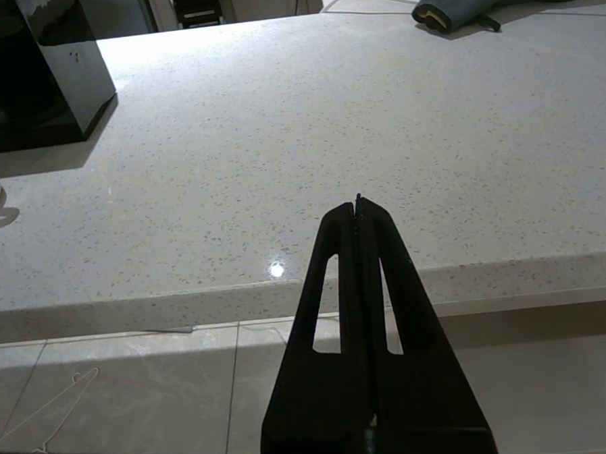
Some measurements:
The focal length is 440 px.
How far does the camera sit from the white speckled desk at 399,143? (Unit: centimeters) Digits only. 40.1
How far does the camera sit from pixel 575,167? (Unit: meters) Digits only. 0.346
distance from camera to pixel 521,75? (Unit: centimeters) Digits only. 47.3
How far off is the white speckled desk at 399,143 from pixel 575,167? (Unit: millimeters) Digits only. 148
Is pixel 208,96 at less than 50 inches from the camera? Yes.
